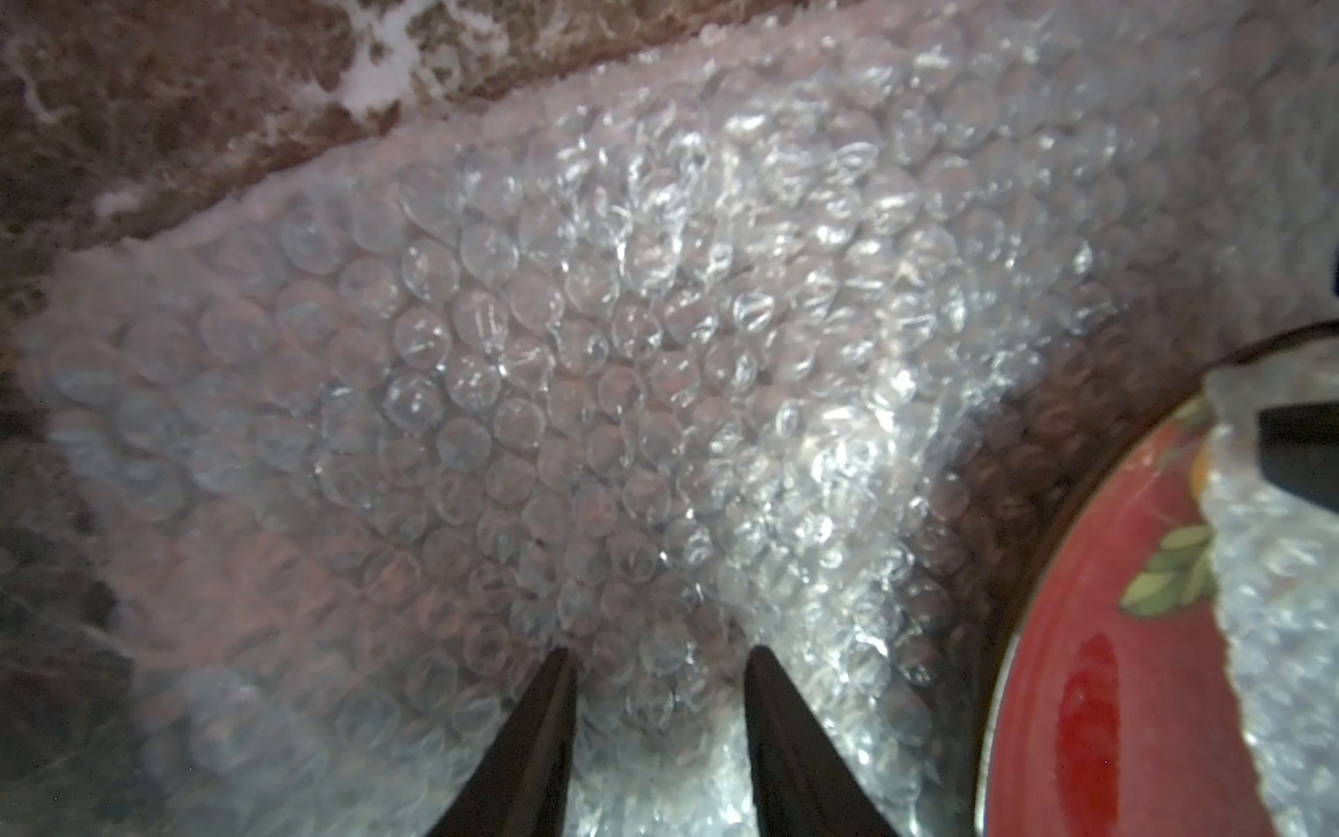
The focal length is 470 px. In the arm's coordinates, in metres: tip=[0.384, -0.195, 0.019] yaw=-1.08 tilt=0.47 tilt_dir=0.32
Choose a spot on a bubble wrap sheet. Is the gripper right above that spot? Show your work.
Bubble wrap sheet: at (657, 367)
Spot straight below the gripper: (658, 662)
Error right in the picture ≈ 0.000 m
Error up in the picture ≈ 0.058 m
Picture right, in the arm's axes = (cos(yaw), sin(yaw)) = (cos(-1.08), sin(-1.08)) = (0.471, -0.882)
Picture up, in the arm's axes = (-sin(yaw), cos(yaw)) = (0.882, 0.471)
Move = error right × picture right + error up × picture up = 0.000 × (0.471, -0.882) + 0.058 × (0.882, 0.471) = (0.051, 0.027) m
Target = tip + move = (0.384, -0.195) + (0.051, 0.027) = (0.435, -0.168) m
Distance to move = √(0.051² + 0.027²) = 0.058 m
Lined up (within 0.02 m)? 0.058 ≥ 0.02, so no
